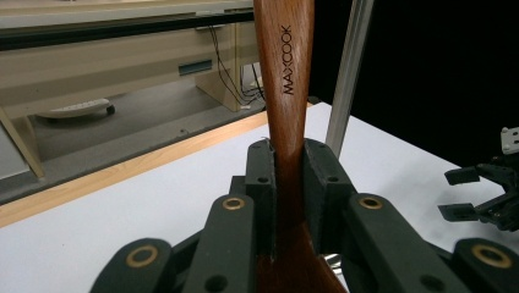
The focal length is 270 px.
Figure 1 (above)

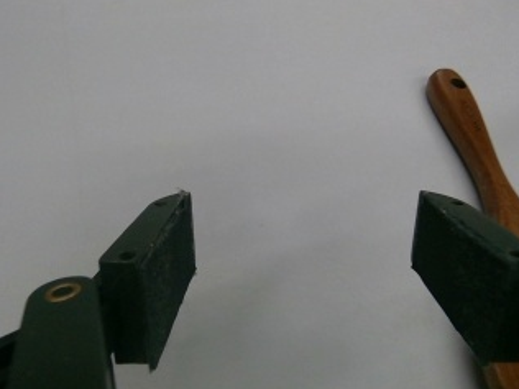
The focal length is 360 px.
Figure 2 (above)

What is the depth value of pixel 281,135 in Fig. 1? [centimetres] 9.6 cm
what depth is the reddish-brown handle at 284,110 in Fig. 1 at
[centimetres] 9.5 cm
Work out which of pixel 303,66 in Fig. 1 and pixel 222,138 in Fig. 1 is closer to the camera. pixel 303,66 in Fig. 1
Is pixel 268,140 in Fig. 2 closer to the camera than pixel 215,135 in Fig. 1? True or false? true
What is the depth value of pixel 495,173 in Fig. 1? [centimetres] 36.6 cm
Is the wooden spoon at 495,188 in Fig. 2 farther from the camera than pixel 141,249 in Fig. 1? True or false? true
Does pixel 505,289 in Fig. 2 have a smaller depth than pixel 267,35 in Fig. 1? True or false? true
